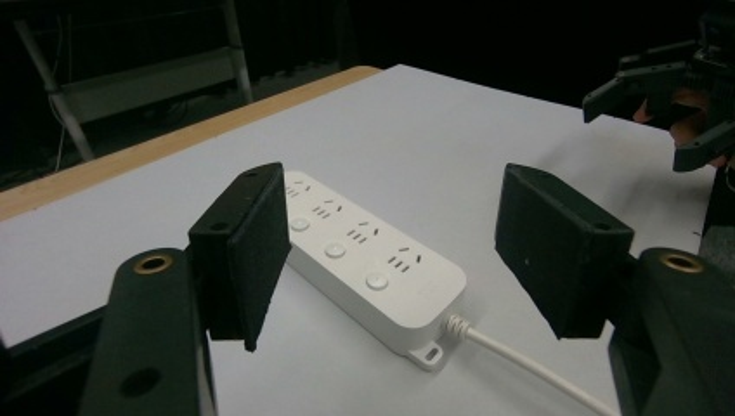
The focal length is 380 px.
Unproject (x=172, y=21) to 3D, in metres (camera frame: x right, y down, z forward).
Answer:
(-1.042, -0.997, 1.993)

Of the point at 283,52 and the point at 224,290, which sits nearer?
the point at 224,290

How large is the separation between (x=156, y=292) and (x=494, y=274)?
279mm

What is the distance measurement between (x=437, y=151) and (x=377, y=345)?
10.81 inches

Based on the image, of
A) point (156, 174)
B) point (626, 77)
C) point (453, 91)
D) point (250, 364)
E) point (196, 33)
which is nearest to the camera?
point (250, 364)

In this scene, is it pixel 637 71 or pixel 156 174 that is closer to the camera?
pixel 637 71

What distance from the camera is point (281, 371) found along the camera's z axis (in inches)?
9.37

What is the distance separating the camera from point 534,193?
91 millimetres

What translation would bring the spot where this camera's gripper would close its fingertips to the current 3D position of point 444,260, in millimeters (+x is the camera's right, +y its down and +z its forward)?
(51, 43, 166)

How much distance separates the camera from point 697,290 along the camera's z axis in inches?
2.45

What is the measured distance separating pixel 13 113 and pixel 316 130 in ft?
5.71

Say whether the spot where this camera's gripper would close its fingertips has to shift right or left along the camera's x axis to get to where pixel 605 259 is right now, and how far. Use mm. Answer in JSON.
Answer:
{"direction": "right", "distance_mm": 43}

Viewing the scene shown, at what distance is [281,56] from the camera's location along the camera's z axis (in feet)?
8.69

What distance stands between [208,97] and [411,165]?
7.585ft

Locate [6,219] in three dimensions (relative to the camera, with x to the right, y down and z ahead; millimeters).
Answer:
(-353, 11, 365)

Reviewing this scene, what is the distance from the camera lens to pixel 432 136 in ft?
1.62

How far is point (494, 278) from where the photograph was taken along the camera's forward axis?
300 mm

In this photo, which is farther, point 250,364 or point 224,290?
point 250,364

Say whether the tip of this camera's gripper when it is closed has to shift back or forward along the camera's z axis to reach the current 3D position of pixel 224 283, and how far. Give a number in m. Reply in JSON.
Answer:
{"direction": "back", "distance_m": 0.031}

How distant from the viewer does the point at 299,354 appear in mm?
247

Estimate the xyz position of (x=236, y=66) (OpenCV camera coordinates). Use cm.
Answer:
(-53.5, -57.8, 153.0)

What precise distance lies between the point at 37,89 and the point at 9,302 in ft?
5.82

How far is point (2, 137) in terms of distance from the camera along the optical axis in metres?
1.53

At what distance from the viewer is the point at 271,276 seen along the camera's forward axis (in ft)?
0.32

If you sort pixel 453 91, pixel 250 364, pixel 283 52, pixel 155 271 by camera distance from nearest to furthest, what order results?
pixel 155 271 < pixel 250 364 < pixel 453 91 < pixel 283 52

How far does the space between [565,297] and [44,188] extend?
0.52 m

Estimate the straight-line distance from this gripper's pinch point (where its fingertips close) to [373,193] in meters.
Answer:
0.28
